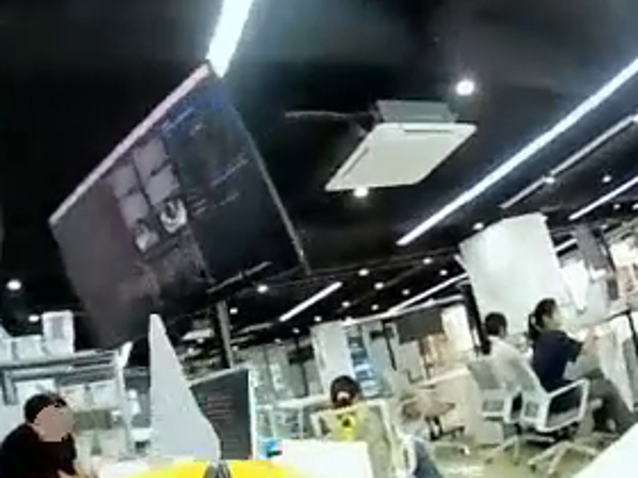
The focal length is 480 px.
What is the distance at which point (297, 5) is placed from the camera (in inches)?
92.74

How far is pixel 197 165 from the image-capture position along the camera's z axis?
758 millimetres

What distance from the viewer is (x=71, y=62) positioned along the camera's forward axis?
218.7cm

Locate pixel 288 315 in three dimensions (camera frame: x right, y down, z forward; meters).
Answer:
(-0.349, 0.891, 5.558)

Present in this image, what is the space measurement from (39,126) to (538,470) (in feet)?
13.189

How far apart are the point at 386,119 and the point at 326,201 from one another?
60.36 inches

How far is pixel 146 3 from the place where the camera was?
203.0 cm

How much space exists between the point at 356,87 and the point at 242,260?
265.9 cm

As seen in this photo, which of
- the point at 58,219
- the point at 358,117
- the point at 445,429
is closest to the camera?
the point at 58,219

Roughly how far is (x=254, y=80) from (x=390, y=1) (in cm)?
97.3

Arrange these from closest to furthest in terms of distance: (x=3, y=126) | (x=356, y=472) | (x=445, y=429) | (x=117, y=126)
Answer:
(x=356, y=472)
(x=3, y=126)
(x=117, y=126)
(x=445, y=429)

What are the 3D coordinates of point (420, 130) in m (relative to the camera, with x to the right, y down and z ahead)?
(0.732, -0.751, 3.278)

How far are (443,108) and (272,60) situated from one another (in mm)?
1409

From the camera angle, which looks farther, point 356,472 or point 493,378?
point 493,378

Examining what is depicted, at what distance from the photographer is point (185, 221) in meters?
0.788

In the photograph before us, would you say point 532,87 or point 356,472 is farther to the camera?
point 532,87

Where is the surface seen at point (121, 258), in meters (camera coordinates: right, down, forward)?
(-0.384, 0.038, 0.883)

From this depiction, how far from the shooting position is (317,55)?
277.2 cm

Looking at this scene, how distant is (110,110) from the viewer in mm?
2633

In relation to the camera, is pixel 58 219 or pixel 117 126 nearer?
pixel 58 219

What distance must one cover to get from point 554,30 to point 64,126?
349.1cm

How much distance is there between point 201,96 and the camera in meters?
0.733

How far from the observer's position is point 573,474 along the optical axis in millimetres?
2479
